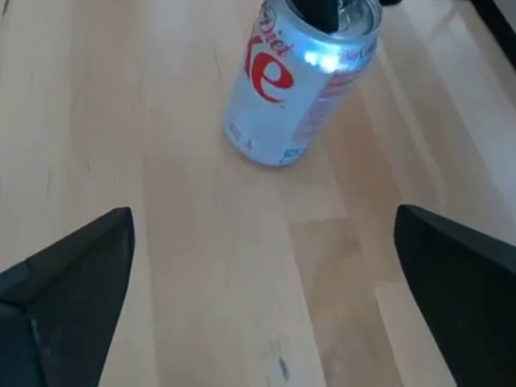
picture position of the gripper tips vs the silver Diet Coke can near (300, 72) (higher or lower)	lower
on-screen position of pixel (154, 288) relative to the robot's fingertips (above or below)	below
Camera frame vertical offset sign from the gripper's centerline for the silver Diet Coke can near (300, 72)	up
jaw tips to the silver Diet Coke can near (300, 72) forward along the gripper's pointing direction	118 mm
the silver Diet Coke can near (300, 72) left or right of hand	right
